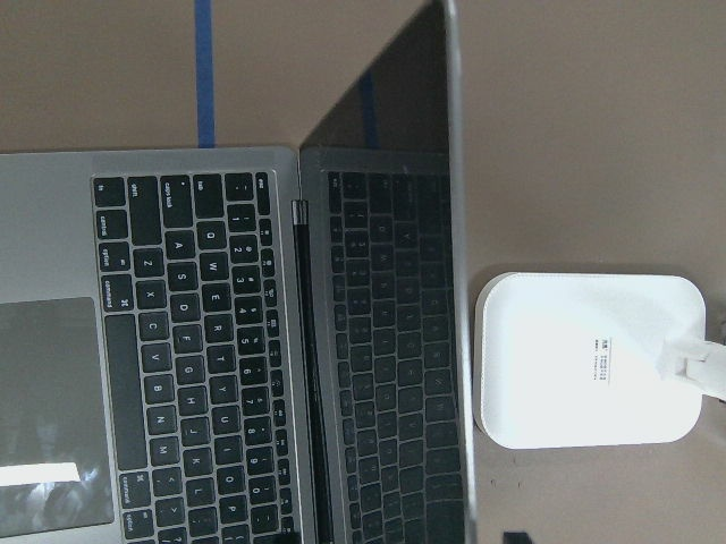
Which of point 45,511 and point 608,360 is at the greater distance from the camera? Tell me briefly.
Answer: Point 608,360 is further.
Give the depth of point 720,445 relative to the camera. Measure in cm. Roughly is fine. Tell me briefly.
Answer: About 40cm.
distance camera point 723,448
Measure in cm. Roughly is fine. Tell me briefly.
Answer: 40cm.
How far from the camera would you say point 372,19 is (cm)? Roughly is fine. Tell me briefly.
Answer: Estimated at 34cm.
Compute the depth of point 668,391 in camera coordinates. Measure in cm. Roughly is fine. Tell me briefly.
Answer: The camera is 37cm from point 668,391.
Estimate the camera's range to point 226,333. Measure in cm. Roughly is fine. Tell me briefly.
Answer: I'd say 33cm.
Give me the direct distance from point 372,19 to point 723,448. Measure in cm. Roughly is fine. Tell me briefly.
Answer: Roughly 40cm in a straight line.
